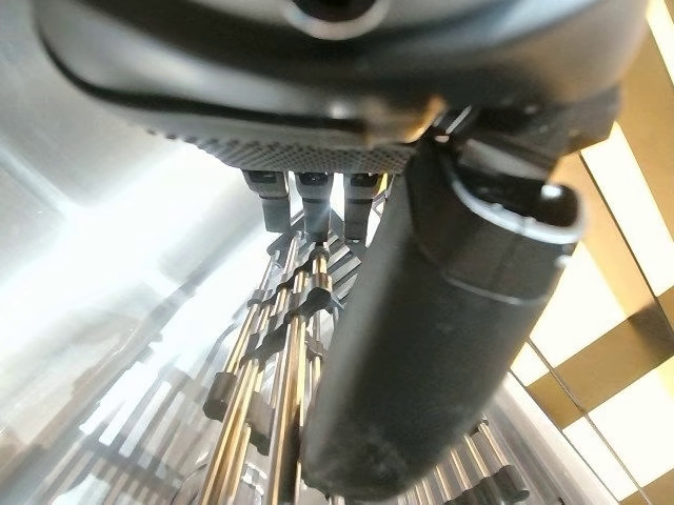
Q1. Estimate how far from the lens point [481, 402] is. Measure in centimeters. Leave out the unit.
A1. 6.4

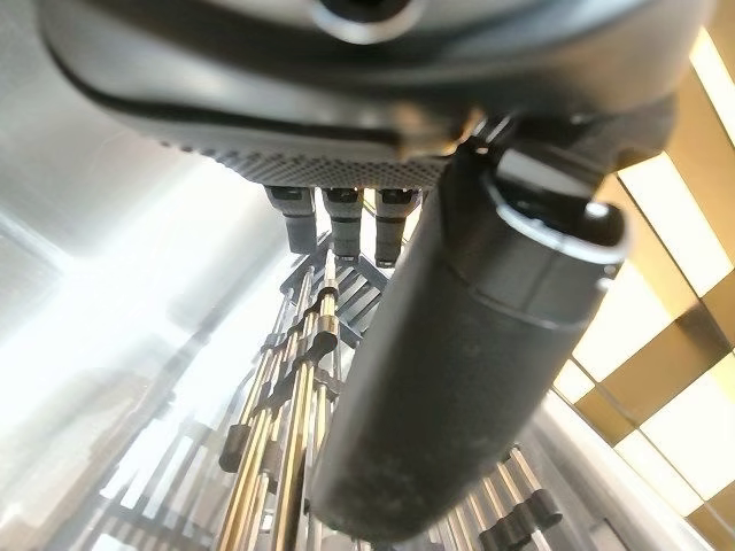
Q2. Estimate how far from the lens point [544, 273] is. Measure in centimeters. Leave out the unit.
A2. 4.9

